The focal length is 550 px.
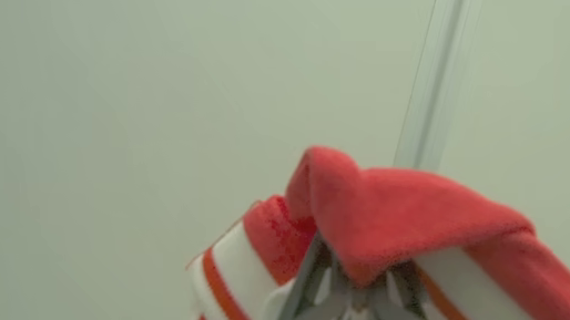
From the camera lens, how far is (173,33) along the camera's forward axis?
0.675 meters

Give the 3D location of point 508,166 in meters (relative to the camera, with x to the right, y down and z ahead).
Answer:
(0.329, 0.009, 0.770)

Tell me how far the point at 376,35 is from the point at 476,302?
0.673 m

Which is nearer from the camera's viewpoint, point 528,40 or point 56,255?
point 56,255

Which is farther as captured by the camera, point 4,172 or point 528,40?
point 528,40

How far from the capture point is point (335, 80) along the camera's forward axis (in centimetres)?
71.5

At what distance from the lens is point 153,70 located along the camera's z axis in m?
0.667

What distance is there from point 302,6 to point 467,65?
251mm

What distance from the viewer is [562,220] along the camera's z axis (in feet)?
2.570

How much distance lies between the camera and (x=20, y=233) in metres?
0.621

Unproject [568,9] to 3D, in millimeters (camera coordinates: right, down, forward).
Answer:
(434, -233, 810)

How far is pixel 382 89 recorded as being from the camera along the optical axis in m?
0.728

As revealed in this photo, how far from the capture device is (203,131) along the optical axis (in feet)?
2.208

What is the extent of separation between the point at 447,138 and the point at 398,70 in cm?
11.9

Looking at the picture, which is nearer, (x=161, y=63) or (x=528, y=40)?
(x=161, y=63)

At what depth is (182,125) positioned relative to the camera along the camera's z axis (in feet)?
2.193

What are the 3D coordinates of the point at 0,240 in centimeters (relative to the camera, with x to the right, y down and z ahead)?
(-31.0, 9.0, 61.6)

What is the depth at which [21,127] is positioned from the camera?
63.1 centimetres

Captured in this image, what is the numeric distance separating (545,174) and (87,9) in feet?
2.155

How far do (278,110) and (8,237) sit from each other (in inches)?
13.42

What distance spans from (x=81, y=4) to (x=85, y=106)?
0.116 m
